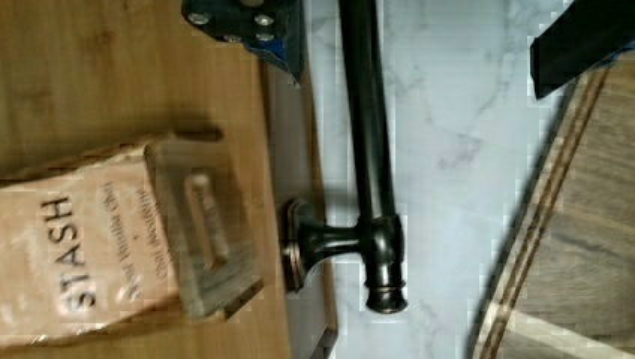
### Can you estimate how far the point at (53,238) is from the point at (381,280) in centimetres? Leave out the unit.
16.2

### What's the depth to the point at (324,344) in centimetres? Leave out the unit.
30.9

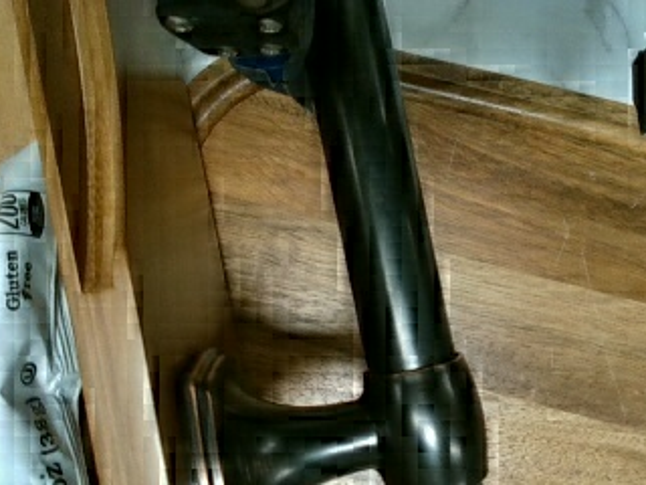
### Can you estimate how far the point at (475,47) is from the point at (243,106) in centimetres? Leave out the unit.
8.5

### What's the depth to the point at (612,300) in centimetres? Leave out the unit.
21.1

